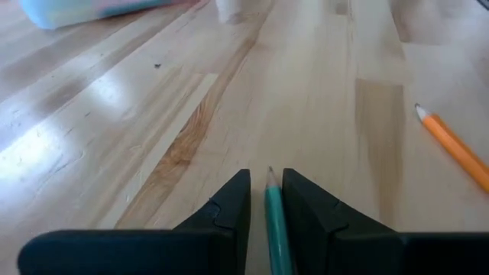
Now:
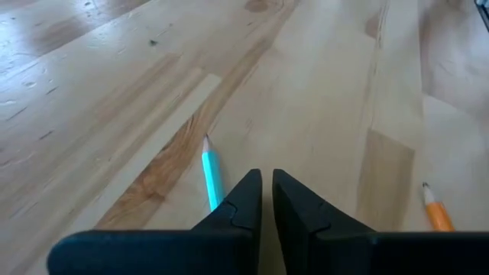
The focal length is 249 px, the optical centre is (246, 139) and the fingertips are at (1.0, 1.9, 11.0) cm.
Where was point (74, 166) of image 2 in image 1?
[116, 156]
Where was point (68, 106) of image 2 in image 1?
[102, 120]
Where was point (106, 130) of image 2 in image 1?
[135, 127]
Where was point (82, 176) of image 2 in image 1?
[123, 161]
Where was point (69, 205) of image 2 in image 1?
[117, 182]
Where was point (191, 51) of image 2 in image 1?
[189, 62]
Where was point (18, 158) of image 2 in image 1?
[75, 159]
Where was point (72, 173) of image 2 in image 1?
[115, 160]
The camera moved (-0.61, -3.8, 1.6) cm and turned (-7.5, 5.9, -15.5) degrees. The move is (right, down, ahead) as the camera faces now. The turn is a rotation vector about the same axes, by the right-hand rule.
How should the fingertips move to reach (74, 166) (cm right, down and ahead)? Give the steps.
In image 1: (116, 156)
Lens distortion: small
Corrected for the turn = (116, 156) rotated by (7.5, -5.9, 15.5) degrees = (85, 82)
Shift in y = 82 - 166 = -84 px
Pixels from centre = 82 - 139 = -57 px
Depth = (focal length * move down - pixels from centre * move ahead) / shift = (249 * (-3.8) - (-57) * 1.6) / (-84) = (-946.2 - (-91.2)) / (-84) = -855 / (-84) = 10.2 cm
Right of the camera = (x - centre x) * depth / focal length = (74 - 246) * 10.2 / 249 = -7.0 cm
Down from the camera = (y - centre y) * depth / focal length = (166 - 139) * 10.2 / 249 = 1.1 cm
From the fingertips = (right, down, depth) - fingertips = (-7.0, 1.1, 10.2) - (1.0, 1.9, 11.0) = (-8.0, -0.8, -0.8) cm
Between the fingers? no
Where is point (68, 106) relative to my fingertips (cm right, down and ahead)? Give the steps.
In image 1: (102, 120)
Lens distortion: small
Corrected for the turn = (102, 120) rotated by (7.5, -5.9, 15.5) degrees = (77, 39)
Shift in y = 39 - 106 = -67 px
Pixels from centre = 39 - 139 = -100 px
Depth = (focal length * move down - pixels from centre * move ahead) / shift = (249 * (-3.8) - (-100) * 1.6) / (-67) = (-946.2 - (-160)) / (-67) = -786.2 / (-67) = 11.7 cm
Right of the camera = (x - centre x) * depth / focal length = (68 - 246) * 11.7 / 249 = -8.4 cm
Down from the camera = (y - centre y) * depth / focal length = (106 - 139) * 11.7 / 249 = -1.6 cm
From the fingertips = (right, down, depth) - fingertips = (-8.4, -1.6, 11.7) - (1.0, 1.9, 11.0) = (-9.4, -3.5, 0.7) cm
Between the fingers? no
